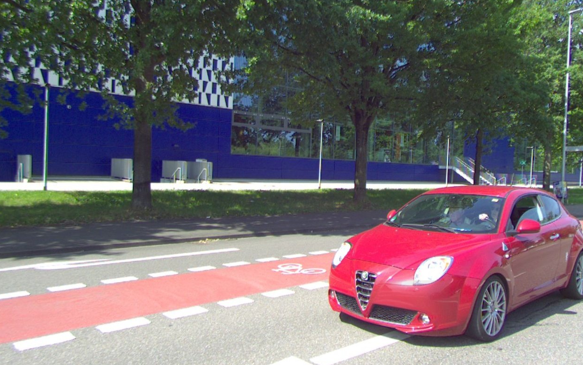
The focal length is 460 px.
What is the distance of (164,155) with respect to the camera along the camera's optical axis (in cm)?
2917

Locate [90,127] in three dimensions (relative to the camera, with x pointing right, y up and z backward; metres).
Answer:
(-11.44, 2.99, -26.17)

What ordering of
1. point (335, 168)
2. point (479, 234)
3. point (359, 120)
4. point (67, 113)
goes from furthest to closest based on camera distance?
point (335, 168) → point (67, 113) → point (359, 120) → point (479, 234)

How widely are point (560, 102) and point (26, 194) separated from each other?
31103 mm

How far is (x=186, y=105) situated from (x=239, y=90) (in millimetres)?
10670

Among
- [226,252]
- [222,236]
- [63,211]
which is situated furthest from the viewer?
[63,211]

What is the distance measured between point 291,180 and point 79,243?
26.1 meters

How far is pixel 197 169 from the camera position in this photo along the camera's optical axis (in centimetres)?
2908

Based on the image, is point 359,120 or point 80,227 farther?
point 359,120

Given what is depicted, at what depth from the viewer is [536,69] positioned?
80.0 feet

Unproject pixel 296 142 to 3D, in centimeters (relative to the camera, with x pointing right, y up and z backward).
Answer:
(58, 452, -5459)

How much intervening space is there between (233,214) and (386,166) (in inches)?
1188

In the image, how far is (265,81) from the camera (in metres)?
21.9

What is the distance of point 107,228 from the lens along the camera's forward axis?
451 inches

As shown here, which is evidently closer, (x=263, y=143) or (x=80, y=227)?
(x=80, y=227)

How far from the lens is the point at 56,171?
2511 centimetres

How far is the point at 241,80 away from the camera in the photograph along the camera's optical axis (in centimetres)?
2151

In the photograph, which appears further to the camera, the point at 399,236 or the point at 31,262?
the point at 31,262

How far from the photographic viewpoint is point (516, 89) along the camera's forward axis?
22.3 m

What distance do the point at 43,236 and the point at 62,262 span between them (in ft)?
8.40

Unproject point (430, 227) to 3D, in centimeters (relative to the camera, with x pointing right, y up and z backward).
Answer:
(152, -48, -513)

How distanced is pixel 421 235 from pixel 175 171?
2407 centimetres

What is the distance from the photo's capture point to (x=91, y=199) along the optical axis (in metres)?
16.6
